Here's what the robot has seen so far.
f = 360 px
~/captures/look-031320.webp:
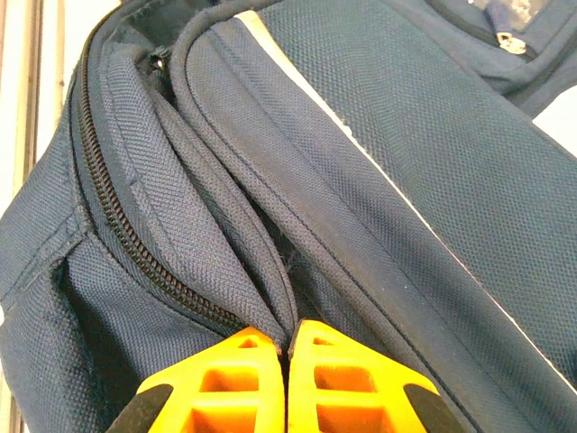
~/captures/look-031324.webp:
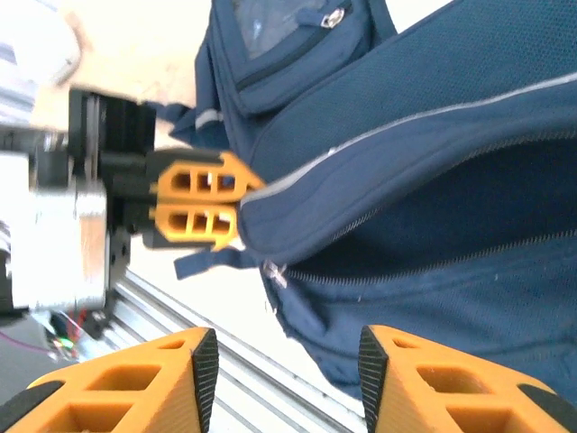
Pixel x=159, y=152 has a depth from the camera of 18.6 centimetres.
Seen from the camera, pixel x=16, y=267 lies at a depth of 11.6 centimetres.
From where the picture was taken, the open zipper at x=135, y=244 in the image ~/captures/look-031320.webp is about 9.6 centimetres away.
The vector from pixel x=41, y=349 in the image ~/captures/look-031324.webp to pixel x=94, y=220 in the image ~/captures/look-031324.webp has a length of 55.2 centimetres.
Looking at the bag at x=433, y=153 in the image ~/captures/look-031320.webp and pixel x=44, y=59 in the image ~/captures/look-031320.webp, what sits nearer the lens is the bag at x=433, y=153 in the image ~/captures/look-031320.webp.
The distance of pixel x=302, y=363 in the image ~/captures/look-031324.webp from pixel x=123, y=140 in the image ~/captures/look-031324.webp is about 24.9 centimetres.
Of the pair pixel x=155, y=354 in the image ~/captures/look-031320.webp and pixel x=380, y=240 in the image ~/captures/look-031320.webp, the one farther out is pixel x=380, y=240 in the image ~/captures/look-031320.webp.
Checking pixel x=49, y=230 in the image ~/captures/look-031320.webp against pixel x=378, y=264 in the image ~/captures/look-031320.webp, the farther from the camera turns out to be pixel x=378, y=264 in the image ~/captures/look-031320.webp.
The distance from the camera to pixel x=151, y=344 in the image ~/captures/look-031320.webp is 10.3 centimetres.
